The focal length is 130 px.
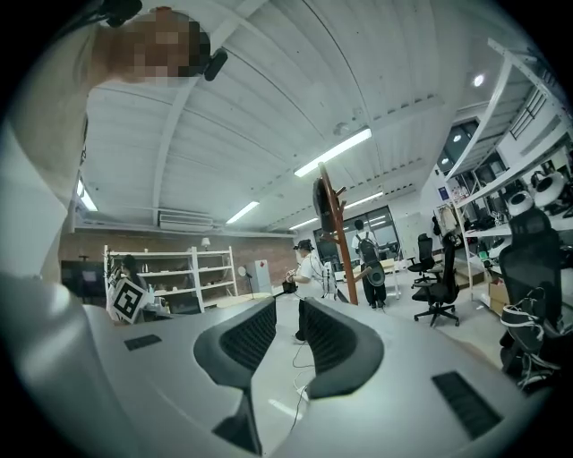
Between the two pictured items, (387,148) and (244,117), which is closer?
(244,117)

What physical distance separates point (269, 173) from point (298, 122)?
1.116 meters

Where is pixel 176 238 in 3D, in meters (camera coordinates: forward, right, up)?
(3.069, -3.163, -0.190)

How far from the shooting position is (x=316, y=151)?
6.633ft

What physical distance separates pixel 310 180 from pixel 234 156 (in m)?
1.677

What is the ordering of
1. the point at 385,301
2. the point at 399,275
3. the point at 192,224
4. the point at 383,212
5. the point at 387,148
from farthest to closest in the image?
1. the point at 383,212
2. the point at 399,275
3. the point at 192,224
4. the point at 385,301
5. the point at 387,148

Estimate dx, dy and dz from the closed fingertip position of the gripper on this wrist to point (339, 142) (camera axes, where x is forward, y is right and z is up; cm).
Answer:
(133.2, 61.4, 116.0)

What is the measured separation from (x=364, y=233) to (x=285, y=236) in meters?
3.628

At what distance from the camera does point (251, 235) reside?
15.348 ft

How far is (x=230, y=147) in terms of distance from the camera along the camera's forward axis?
5.292 ft

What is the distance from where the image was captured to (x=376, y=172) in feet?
9.392

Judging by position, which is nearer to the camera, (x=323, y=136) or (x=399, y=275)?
(x=323, y=136)

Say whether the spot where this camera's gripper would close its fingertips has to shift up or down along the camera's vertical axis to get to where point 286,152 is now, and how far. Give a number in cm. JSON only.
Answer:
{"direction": "up", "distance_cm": 130.5}

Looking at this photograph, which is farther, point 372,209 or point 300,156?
point 372,209

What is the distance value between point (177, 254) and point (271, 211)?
2.837 metres

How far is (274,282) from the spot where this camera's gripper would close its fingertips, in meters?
5.459

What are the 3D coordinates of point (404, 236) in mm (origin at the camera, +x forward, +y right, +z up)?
(3804, 3881, -172)

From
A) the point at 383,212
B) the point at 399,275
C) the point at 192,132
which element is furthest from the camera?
the point at 383,212

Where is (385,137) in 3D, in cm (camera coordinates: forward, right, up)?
(175.5, 163.6, 163.6)

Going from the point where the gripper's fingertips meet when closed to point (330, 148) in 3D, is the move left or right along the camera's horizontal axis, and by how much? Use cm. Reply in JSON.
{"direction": "right", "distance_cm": 51.6}

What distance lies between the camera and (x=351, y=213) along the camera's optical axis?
208.42 inches

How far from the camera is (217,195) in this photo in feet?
8.690

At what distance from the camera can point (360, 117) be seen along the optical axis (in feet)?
4.605

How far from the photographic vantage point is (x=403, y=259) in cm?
382.4

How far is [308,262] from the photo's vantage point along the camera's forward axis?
1.837 meters

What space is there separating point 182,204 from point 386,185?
18.694 feet

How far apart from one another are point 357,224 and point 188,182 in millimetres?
3332
